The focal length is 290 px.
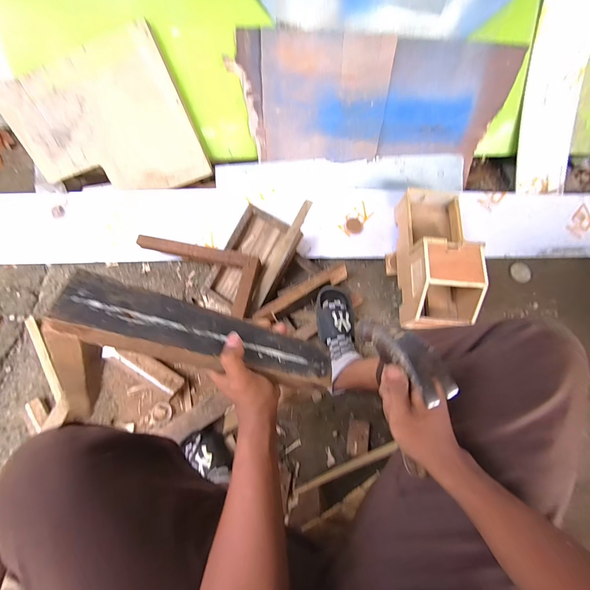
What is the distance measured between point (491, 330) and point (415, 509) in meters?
0.291

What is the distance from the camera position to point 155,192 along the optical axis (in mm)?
965

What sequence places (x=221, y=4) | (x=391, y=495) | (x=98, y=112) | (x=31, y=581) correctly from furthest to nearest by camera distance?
(x=98, y=112) → (x=221, y=4) → (x=391, y=495) → (x=31, y=581)

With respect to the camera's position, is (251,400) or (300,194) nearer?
(251,400)

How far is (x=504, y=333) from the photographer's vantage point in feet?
1.433

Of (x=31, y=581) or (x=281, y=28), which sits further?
(x=281, y=28)

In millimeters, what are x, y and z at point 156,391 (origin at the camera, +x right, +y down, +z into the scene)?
(-385, 269, 797)

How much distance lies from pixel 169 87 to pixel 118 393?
0.874 meters

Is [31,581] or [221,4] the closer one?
[31,581]

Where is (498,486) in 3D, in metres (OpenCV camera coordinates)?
(0.222, 0.209, 0.313)

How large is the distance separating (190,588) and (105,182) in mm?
1138

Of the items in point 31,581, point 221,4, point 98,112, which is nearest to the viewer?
point 31,581

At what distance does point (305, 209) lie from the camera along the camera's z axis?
0.823m

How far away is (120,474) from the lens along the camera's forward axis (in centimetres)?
30.6

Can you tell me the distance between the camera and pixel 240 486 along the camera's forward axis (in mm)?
304

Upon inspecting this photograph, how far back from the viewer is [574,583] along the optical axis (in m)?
0.260

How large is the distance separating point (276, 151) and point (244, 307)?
0.530m

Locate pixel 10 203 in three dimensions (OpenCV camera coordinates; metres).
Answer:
(-0.910, -0.292, 0.916)

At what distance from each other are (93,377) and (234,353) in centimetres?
27.7

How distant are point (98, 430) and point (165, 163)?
33.00 inches

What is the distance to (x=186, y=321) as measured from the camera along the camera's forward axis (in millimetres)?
301

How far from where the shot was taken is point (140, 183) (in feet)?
3.067

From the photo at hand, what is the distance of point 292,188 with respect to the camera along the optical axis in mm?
953
